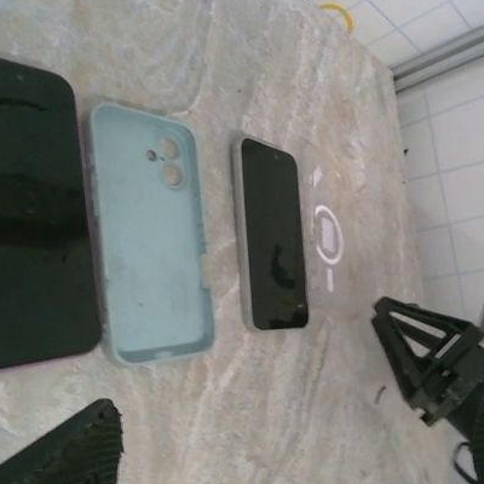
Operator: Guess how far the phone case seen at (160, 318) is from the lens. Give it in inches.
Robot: 11.0 in
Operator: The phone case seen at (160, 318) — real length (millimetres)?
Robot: 151 mm
